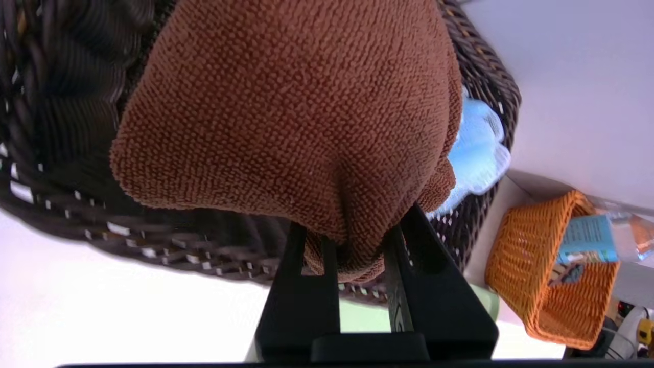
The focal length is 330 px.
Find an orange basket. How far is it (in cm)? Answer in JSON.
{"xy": [559, 311], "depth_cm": 59.2}
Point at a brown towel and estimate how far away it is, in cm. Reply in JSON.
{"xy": [292, 116], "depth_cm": 7.9}
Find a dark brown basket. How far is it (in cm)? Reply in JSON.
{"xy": [75, 45], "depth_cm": 12.6}
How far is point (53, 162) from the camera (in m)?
0.119
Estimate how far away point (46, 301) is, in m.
0.201
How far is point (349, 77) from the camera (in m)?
0.078
